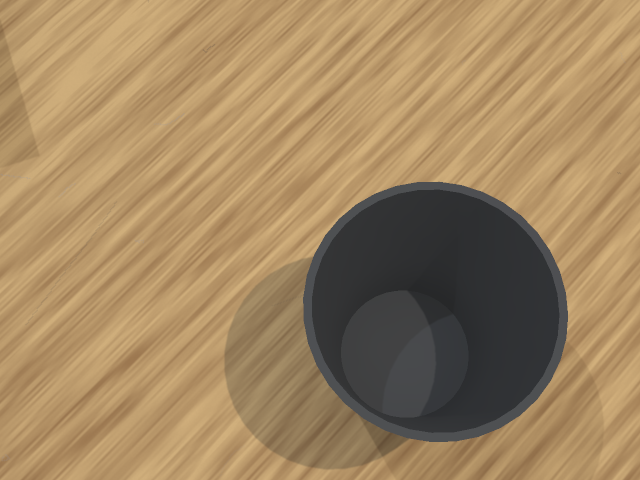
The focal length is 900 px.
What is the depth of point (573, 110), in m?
0.444
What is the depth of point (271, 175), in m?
0.432
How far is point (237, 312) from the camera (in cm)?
41.3
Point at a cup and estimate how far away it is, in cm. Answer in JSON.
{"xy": [435, 311], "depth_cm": 41.0}
